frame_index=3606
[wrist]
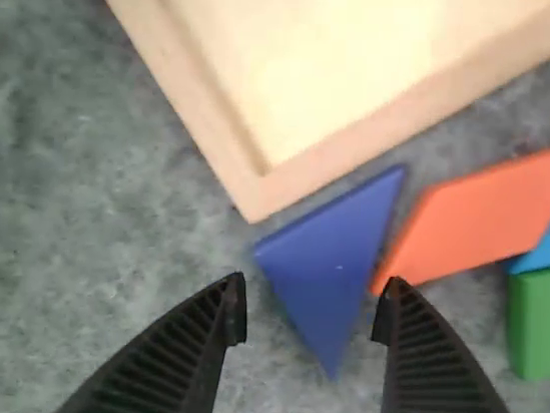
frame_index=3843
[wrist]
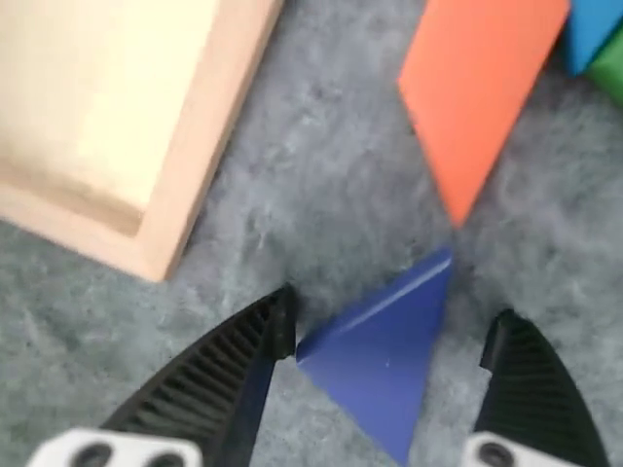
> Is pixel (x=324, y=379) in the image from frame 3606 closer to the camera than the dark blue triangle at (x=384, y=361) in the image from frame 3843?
No
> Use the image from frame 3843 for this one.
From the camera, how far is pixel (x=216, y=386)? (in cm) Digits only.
8.8
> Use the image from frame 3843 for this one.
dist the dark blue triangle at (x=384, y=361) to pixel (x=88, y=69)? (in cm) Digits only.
9.7
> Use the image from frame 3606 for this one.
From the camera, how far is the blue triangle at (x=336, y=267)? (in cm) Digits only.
12.8
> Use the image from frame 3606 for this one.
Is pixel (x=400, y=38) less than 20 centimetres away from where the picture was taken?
Yes
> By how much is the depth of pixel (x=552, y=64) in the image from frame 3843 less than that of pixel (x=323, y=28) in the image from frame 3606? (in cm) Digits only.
2.5
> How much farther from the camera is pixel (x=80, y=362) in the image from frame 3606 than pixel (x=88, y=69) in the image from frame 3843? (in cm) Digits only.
4.3
